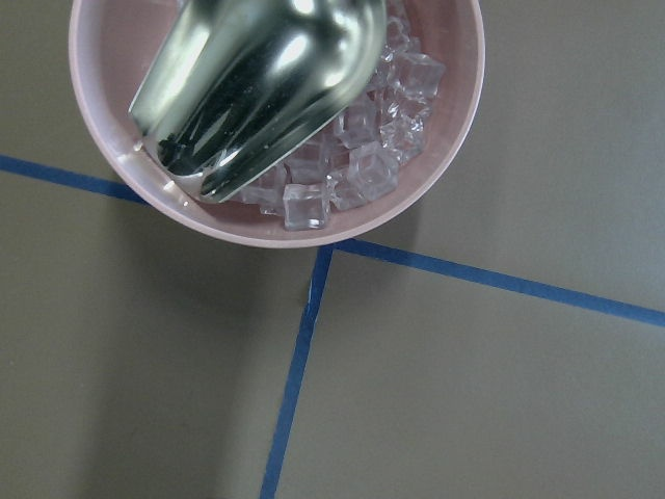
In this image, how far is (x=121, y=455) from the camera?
310 millimetres

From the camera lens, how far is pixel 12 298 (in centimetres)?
31.0

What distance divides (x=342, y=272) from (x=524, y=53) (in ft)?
0.67

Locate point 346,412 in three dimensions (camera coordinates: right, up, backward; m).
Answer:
(0.009, -0.110, -0.322)

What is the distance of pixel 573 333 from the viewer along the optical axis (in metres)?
0.34

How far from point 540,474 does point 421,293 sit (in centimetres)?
14.9

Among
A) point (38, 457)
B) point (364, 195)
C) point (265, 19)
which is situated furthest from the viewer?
point (38, 457)

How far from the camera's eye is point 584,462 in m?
0.33

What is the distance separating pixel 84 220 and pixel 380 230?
7.73 inches

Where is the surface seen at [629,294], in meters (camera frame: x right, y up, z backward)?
(0.209, -0.033, -0.340)

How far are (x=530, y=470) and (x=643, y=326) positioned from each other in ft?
0.42

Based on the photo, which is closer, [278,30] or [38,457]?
[278,30]

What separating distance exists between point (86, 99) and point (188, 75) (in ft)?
0.17

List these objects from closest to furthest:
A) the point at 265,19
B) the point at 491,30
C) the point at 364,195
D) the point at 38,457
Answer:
the point at 265,19, the point at 364,195, the point at 38,457, the point at 491,30

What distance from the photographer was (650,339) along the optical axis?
34.0cm

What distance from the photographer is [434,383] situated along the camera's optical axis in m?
0.33

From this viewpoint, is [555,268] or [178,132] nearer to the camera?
[178,132]

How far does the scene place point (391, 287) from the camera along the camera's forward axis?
328mm

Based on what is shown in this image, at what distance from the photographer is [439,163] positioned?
0.788 feet

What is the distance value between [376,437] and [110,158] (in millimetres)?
236

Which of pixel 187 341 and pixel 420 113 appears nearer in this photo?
pixel 420 113

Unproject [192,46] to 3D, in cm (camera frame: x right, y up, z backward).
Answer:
(-7.3, 10.5, -25.0)

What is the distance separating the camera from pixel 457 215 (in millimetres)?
334
